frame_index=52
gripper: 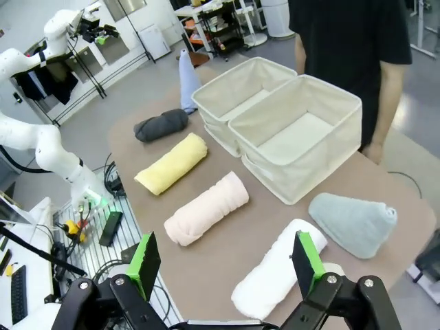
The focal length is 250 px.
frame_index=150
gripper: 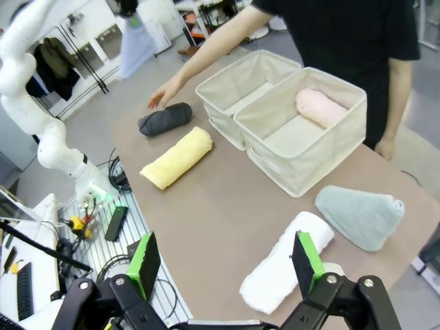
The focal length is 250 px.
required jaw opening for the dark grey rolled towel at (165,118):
7.9 cm
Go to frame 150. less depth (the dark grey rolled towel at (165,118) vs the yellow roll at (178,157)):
the yellow roll
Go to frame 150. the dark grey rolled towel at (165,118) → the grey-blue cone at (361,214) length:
71.0 cm
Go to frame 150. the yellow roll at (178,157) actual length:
21.7 cm
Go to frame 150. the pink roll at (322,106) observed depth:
61.4 cm
